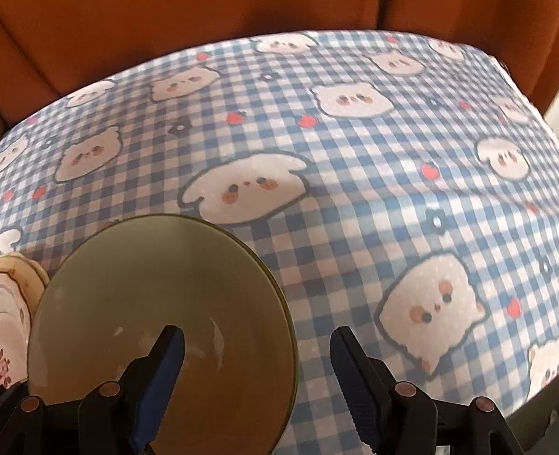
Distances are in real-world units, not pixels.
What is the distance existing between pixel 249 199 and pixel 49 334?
186mm

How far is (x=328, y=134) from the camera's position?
0.957ft

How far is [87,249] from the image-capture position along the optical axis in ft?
0.378

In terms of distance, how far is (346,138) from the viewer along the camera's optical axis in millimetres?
289

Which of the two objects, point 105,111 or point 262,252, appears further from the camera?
point 105,111

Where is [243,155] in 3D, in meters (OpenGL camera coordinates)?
(-0.035, 0.071, -0.276)

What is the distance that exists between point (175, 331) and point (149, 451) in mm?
47

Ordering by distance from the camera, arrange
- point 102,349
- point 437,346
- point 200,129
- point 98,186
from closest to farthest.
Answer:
point 102,349 → point 437,346 → point 98,186 → point 200,129

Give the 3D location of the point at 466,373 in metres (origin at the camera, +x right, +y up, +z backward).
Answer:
(0.151, -0.108, -0.171)

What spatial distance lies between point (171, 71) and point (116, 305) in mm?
387

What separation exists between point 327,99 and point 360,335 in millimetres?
269

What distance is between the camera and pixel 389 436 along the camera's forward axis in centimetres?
5.8

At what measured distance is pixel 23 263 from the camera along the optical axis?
0.173 metres

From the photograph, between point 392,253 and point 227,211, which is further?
point 227,211

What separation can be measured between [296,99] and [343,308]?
0.247 m

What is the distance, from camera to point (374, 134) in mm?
294

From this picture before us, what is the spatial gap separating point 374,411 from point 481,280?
0.212 metres

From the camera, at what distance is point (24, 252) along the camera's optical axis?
0.733 ft

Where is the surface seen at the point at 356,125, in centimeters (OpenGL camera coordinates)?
(8.7, 11.5, -30.1)

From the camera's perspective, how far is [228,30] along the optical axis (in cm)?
40.3

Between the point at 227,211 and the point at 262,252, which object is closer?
the point at 262,252

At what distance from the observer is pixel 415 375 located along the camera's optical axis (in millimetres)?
173

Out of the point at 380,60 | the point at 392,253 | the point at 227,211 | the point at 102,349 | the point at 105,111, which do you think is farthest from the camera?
the point at 380,60
